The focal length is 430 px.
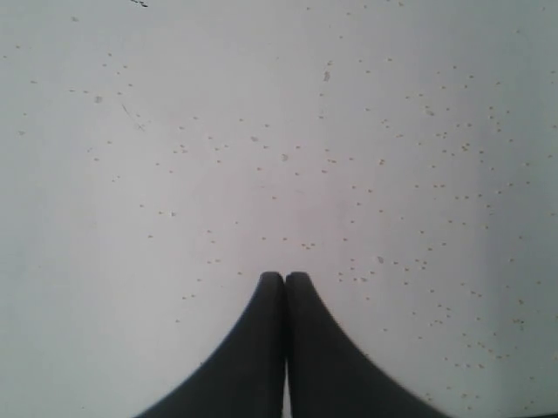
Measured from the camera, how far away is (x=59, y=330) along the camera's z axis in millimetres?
286

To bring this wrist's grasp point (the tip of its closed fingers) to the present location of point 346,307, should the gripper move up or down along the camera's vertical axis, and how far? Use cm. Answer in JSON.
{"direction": "down", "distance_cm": 4.6}

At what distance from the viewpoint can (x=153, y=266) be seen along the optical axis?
0.933 ft

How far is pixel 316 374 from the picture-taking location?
0.230ft

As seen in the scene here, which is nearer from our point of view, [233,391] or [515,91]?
[233,391]

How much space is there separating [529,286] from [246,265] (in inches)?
7.30

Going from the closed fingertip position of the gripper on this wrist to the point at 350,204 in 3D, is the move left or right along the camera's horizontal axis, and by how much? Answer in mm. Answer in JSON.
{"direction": "right", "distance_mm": 46}

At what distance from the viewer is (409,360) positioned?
0.284 metres

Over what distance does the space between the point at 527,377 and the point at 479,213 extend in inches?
4.41

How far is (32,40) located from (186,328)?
0.214 m

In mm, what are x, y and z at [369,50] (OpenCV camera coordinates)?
(59, -91, 281)

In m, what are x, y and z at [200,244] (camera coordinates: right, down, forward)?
(-0.052, 0.036, 0.284)

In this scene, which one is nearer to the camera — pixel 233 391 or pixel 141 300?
pixel 233 391

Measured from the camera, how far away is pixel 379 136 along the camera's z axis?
0.282 m

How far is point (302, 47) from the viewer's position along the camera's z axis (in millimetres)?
281

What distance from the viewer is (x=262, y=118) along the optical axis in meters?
0.282

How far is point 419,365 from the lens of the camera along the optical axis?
0.933 feet

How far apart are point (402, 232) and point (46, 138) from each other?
0.241 m

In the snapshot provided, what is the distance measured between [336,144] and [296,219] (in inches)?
2.21

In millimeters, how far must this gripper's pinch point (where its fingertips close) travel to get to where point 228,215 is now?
168

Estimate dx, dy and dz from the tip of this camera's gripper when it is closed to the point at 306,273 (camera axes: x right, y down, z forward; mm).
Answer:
(17, 23, 165)

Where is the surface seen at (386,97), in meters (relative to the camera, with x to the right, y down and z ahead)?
(0.071, -0.061, 0.281)

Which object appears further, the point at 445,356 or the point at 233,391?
the point at 445,356

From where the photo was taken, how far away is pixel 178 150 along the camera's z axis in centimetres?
28.3

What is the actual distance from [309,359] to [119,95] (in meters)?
0.251
